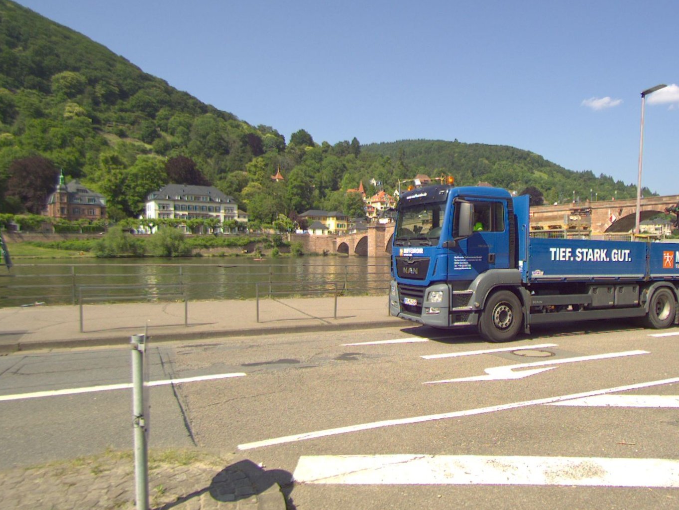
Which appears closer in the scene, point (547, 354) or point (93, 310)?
point (547, 354)

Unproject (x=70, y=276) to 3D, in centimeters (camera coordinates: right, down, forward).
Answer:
(-714, 55, 1386)

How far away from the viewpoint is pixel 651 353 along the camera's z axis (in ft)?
24.9

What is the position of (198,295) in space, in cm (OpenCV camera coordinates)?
(-422, 118, 1535)

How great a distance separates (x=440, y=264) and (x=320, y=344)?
2680mm

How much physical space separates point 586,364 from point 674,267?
7.00 m

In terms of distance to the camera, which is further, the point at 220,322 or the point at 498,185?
the point at 220,322

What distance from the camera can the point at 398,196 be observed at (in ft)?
35.9

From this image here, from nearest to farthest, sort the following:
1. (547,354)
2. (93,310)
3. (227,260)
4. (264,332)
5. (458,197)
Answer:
(547,354) → (458,197) → (264,332) → (93,310) → (227,260)

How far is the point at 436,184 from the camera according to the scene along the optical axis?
31.9ft

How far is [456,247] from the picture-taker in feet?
30.7

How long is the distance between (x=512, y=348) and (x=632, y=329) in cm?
426

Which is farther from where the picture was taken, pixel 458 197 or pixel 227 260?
pixel 227 260

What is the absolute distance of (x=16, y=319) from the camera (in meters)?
11.2

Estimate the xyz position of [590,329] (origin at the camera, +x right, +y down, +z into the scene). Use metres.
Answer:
(5.58, 1.58, 10.37)

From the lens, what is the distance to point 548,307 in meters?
10.0

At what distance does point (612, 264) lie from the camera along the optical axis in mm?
10807

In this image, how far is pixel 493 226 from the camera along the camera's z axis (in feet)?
31.7

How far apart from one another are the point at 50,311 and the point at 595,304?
13896mm

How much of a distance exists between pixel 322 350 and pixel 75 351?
4245 millimetres

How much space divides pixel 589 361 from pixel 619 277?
5.02m

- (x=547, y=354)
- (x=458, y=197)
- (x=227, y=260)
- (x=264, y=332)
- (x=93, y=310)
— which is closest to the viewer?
(x=547, y=354)

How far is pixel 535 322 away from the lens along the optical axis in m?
11.4
